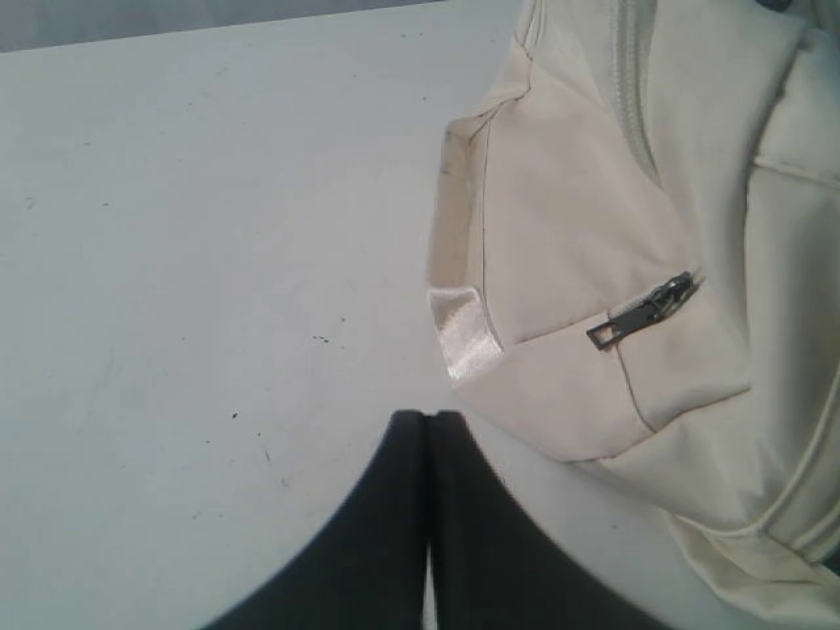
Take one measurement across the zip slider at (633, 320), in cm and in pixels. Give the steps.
Physical size: about 3.9 cm
Endpoints: (595, 344), (693, 283)
Size in the image = sqrt((693 - 595)^2 + (344 - 283)^2) = 115 px
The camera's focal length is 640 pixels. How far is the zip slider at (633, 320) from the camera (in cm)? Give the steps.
Depth = focal length * physical size / size in the image = 640 * 3.9 / 115 = 21.7 cm
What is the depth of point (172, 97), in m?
0.548
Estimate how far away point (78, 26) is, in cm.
69.1
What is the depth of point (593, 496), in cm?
25.0
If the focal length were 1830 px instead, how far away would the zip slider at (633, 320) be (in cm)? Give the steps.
Depth = focal length * physical size / size in the image = 1830 * 3.9 / 115 = 62.1 cm
